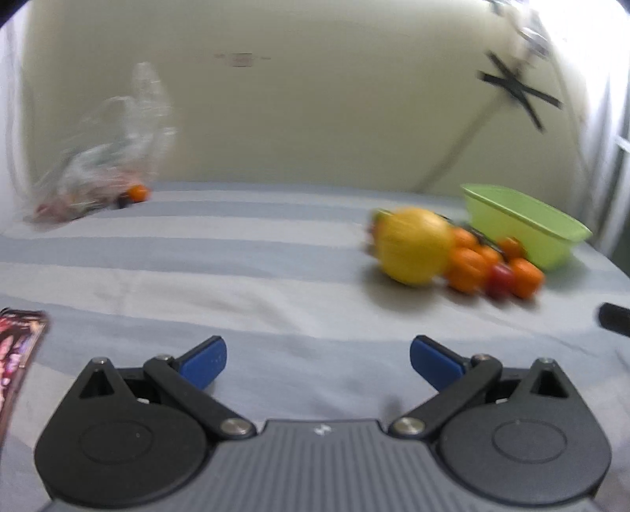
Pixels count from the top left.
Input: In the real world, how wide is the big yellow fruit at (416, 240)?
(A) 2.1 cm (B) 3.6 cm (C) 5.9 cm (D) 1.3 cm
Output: (C)
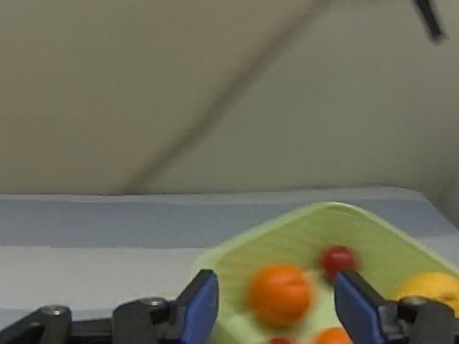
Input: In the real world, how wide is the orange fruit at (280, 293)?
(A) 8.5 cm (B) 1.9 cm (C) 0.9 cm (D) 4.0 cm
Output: (D)
